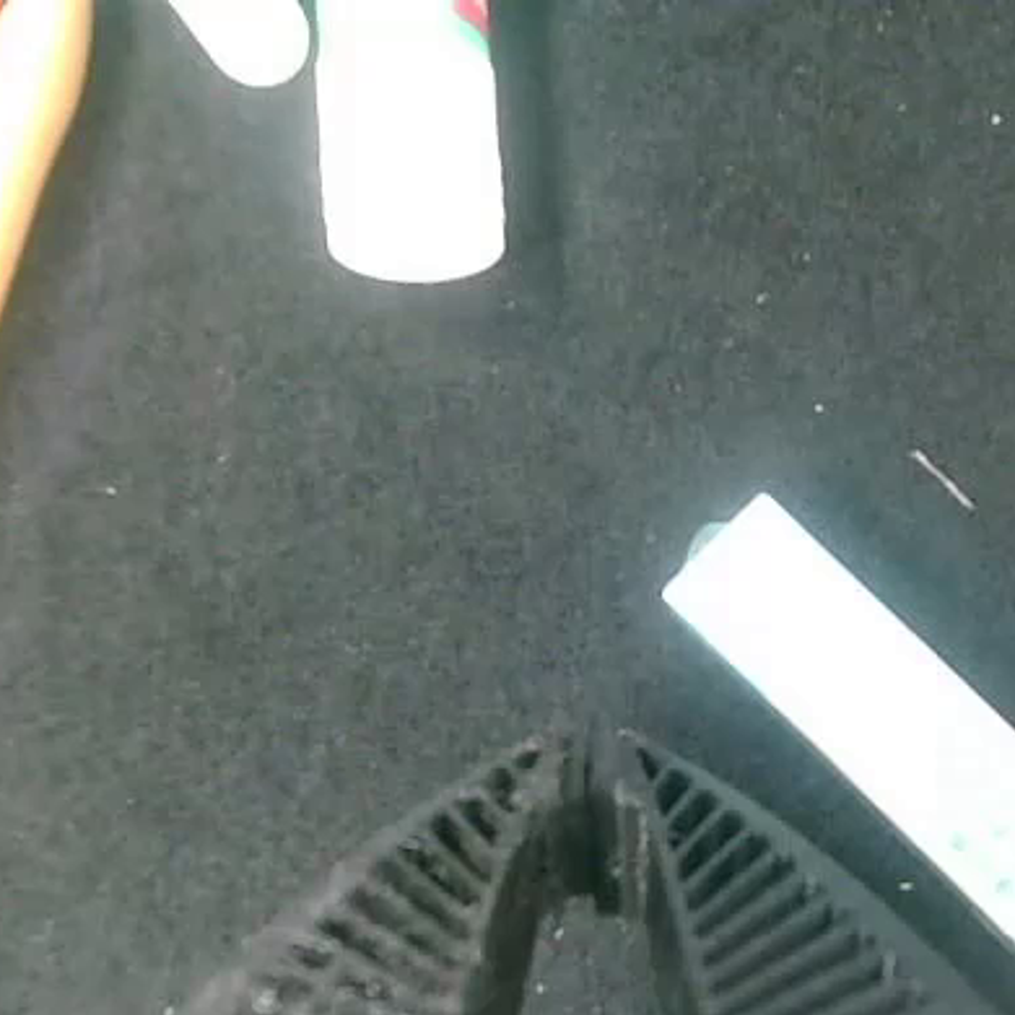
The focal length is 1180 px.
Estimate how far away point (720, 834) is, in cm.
11.4
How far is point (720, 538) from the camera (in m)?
0.128
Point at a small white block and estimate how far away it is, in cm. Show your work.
Position in the image: (909, 741)
Opposite edges: (861, 794), (969, 685)
Size in the image = √((969 − 861)² + (794 − 685)²) = 153 px
True size ≈ 1.6 cm
Distance = focal length × true size / size in the image = 1180 × 1.6 / 153 = 12.3 cm
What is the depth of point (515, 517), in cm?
14.2
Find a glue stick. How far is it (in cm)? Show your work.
Position in the image: (408, 136)
Opposite edges: (321, 144), (497, 135)
Size in the image = √((497 − 321)² + (144 − 135)²) = 176 px
True size ≈ 2.0 cm
Distance = focal length × true size / size in the image = 1180 × 2.0 / 176 = 13.4 cm
